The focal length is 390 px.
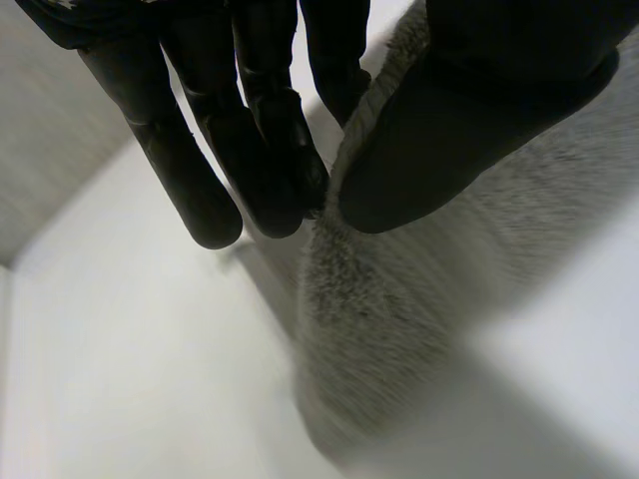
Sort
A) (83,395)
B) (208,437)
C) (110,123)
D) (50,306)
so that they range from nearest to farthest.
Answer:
(208,437)
(83,395)
(50,306)
(110,123)

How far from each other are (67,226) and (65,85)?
208 millimetres

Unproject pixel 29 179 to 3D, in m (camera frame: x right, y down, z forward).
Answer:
(-0.448, -0.098, 0.598)

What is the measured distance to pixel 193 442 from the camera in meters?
0.258

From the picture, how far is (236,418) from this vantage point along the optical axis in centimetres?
25.0

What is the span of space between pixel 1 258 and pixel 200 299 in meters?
0.500

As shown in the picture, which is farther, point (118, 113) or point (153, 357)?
point (118, 113)

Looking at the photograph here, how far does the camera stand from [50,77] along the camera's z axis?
55.8 centimetres

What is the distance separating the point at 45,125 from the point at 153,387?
487 millimetres

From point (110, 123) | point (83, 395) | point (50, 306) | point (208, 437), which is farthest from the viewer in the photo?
point (110, 123)

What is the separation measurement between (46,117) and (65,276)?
0.254 m

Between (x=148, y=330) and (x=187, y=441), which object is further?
(x=148, y=330)

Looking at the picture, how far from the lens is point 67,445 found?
1.063 ft

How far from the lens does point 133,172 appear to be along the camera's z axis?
580 mm

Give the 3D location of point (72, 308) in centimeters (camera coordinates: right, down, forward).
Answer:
(-28.4, 7.6, 44.5)

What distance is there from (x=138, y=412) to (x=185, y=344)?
0.060 meters

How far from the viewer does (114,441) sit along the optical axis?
296 mm

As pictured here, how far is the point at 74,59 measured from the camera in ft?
1.851

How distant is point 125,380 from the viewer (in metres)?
0.327

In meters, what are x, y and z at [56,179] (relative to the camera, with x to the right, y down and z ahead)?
(-0.419, -0.101, 0.617)

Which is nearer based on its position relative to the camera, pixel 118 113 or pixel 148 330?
pixel 148 330

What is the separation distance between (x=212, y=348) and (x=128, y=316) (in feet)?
0.439

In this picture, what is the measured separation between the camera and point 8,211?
1.970 ft
